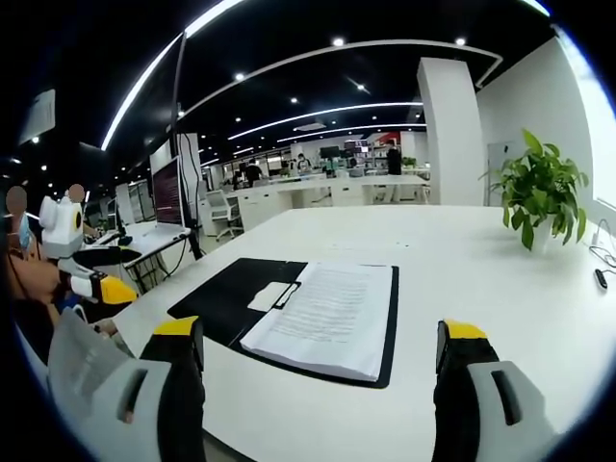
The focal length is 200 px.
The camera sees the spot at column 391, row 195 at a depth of 4.51m.
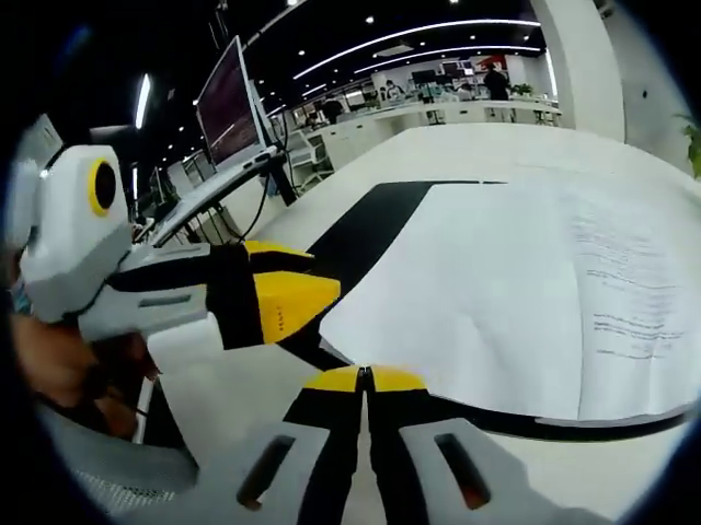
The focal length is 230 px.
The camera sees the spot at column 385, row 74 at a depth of 4.33m.
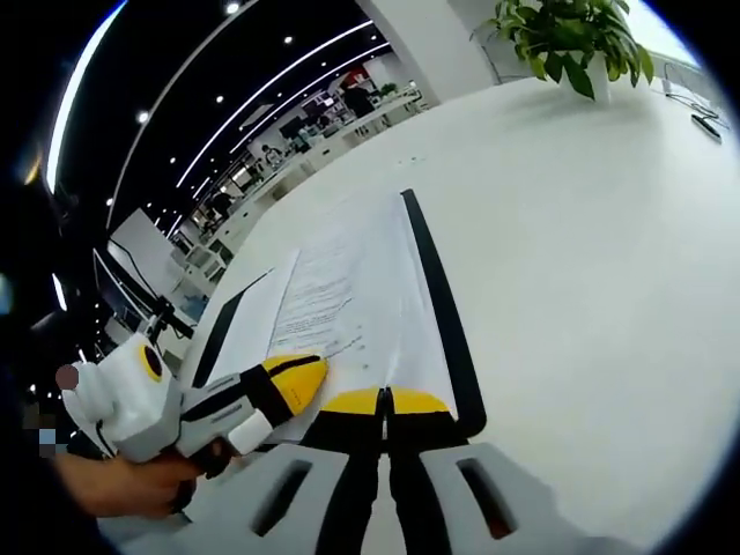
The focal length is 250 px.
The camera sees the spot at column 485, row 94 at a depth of 0.63m.
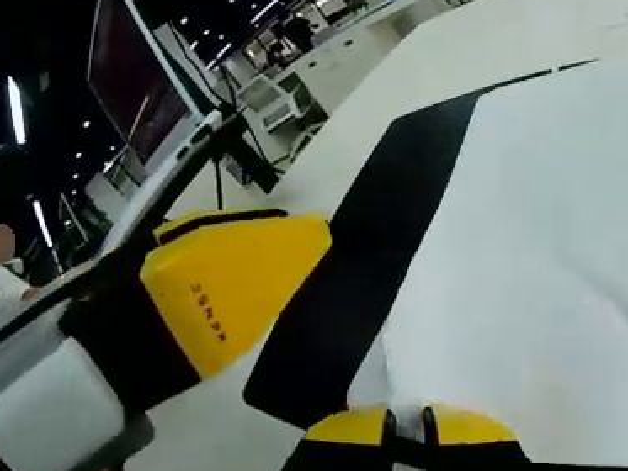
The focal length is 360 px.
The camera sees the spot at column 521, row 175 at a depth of 0.18m.
